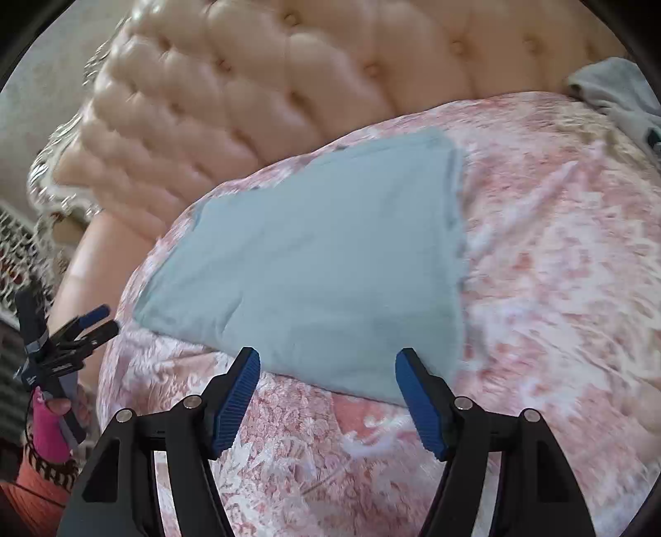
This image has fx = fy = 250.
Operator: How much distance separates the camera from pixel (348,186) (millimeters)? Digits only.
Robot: 191
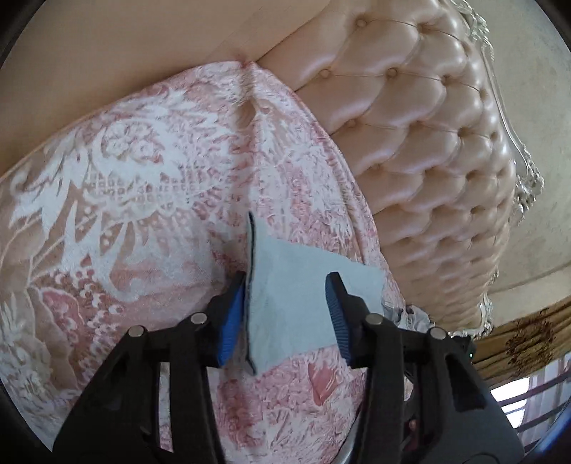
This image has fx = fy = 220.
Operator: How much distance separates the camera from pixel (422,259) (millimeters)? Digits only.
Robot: 611
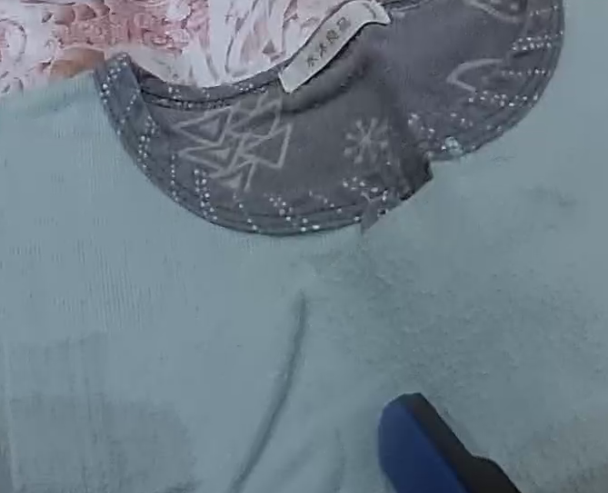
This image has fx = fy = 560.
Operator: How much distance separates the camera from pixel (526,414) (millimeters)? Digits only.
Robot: 110
